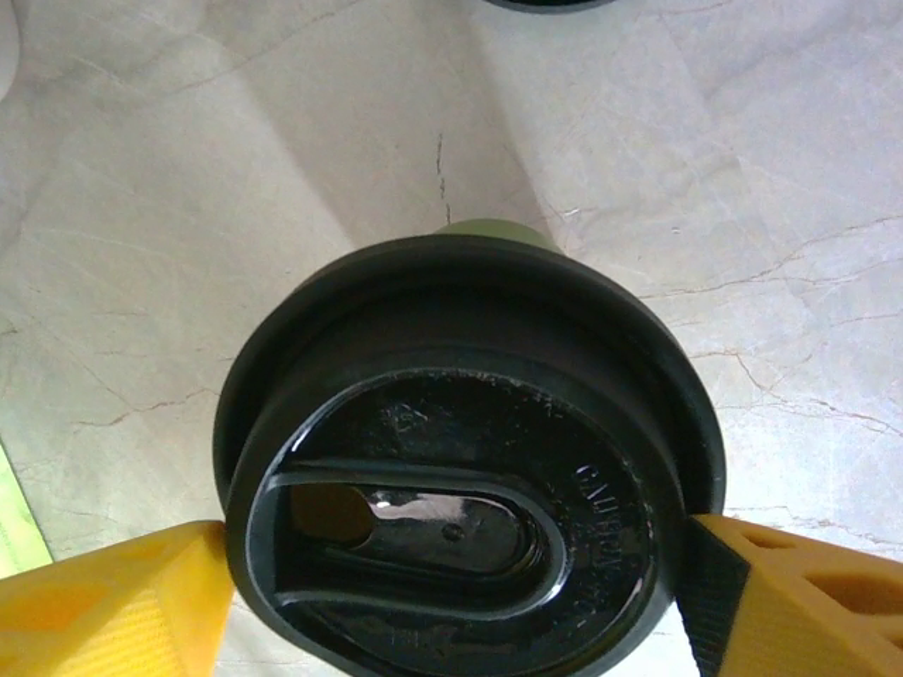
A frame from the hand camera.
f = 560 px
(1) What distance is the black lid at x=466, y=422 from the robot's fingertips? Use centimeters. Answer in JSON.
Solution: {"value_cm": 2.5}
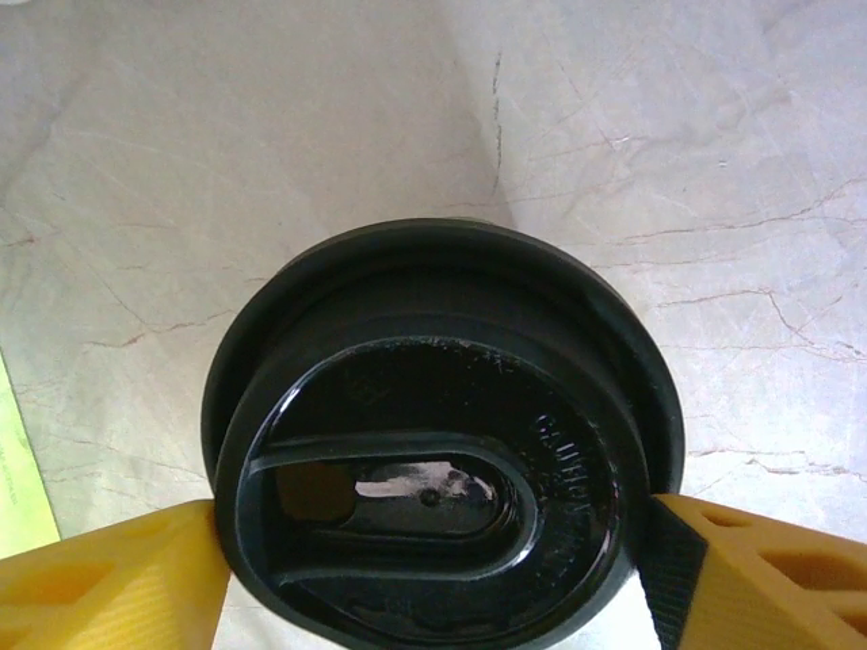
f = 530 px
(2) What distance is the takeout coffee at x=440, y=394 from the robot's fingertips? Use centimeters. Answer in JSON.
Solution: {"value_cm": 2.7}
